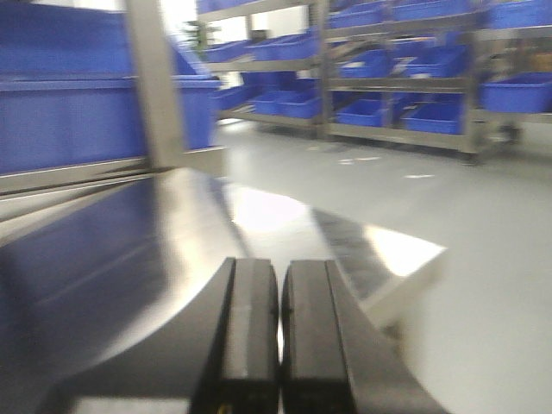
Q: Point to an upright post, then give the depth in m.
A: [154, 82], 0.806 m
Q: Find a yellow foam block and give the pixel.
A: The camera can't see the yellow foam block from here.
